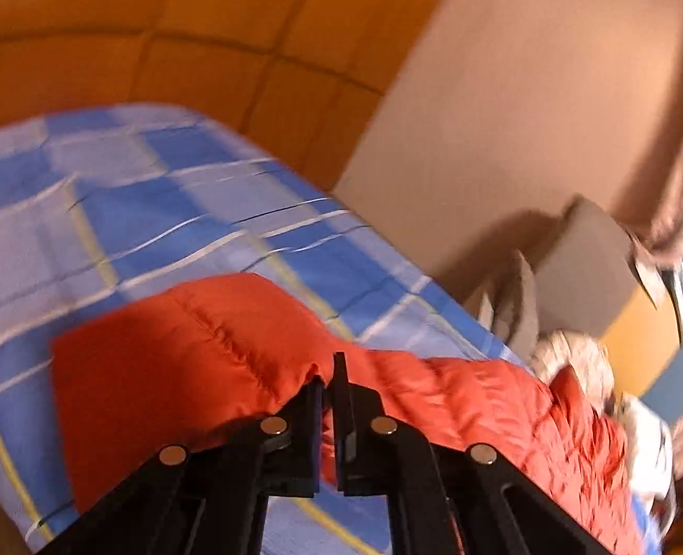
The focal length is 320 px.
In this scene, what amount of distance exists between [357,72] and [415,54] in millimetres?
398

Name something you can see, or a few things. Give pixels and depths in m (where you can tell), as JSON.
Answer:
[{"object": "sheet", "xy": [114, 211], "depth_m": 0.233}, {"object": "jacket", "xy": [197, 353]}]

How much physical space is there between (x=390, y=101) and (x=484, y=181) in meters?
0.560

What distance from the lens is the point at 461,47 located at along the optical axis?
3.486 feet

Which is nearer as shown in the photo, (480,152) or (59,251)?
(59,251)

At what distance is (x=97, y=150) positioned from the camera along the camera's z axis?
279 millimetres

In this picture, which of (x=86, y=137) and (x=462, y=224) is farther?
(x=462, y=224)

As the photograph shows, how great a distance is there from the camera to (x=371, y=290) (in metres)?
0.343

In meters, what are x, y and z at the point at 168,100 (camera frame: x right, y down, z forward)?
(-0.384, -0.406, 0.570)

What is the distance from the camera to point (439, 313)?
1.226ft

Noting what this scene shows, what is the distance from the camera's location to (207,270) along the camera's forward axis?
0.247m

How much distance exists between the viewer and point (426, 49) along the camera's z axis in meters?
1.143

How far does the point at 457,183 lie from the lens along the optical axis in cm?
127.8

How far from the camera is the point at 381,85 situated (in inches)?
48.01

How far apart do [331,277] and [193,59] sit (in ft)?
2.045

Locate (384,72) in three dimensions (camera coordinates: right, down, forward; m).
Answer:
(0.196, -0.868, 1.162)

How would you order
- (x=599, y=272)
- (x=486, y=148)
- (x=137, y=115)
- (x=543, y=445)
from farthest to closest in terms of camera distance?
(x=486, y=148) → (x=599, y=272) → (x=137, y=115) → (x=543, y=445)

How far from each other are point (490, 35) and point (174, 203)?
1.430 metres
